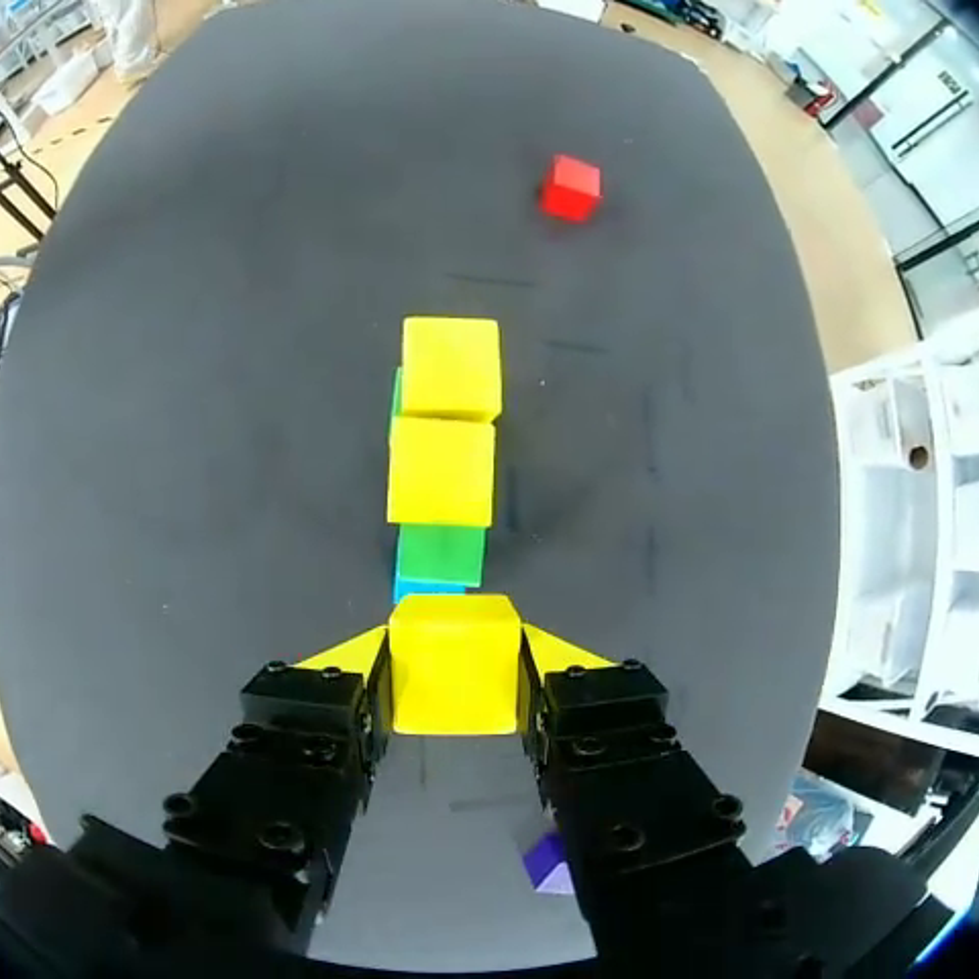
Question: If both were the same real size, which would look bigger in the photo: the yellow cube at x=449, y=355 or the red cube at x=572, y=188?
Answer: The yellow cube

Question: If the gripper traveled in a straight line from the camera to each object, which trip would be longer, the yellow cube at x=449, y=355 or the red cube at x=572, y=188?
Answer: The red cube

Question: Which side of the photo, top or bottom, should a crop start from so that the yellow cube at x=449, y=355 disappears before the small green cube at x=441, y=555?
Answer: Top

